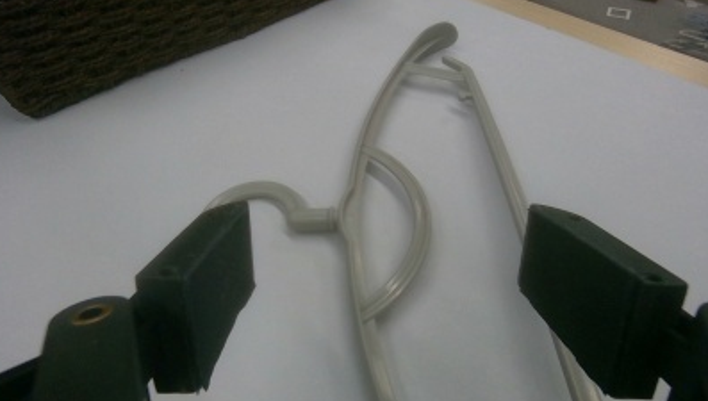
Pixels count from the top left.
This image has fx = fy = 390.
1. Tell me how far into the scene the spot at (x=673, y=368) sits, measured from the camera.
6.6 cm
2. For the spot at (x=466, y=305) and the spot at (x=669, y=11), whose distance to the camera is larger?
the spot at (x=669, y=11)
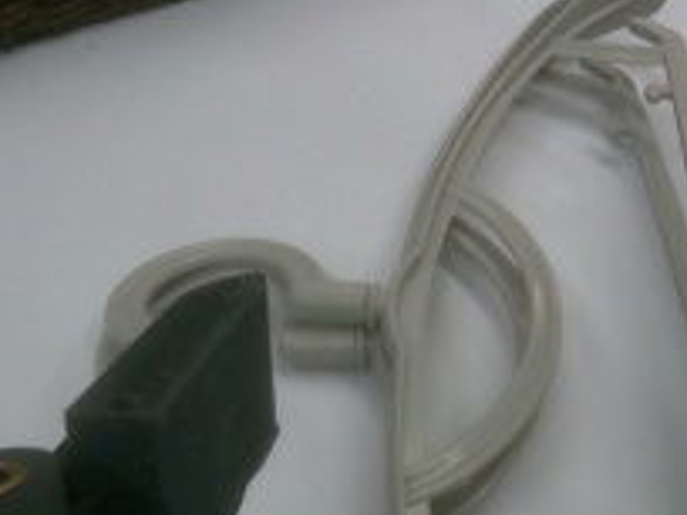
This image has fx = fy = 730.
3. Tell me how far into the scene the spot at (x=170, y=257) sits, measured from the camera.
25.2 cm
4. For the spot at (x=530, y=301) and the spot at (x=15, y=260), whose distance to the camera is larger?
the spot at (x=15, y=260)
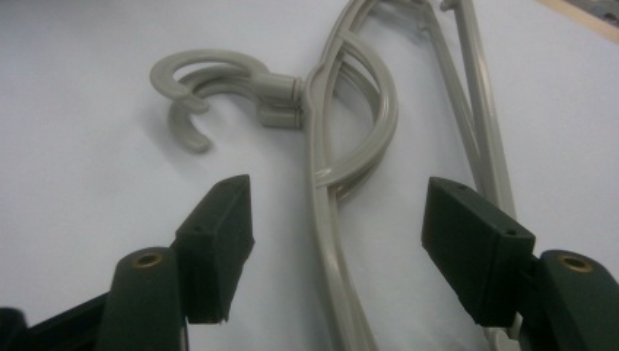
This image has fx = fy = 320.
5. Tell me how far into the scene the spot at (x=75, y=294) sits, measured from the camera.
13.8 cm
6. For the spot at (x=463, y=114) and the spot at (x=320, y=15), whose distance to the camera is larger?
the spot at (x=320, y=15)
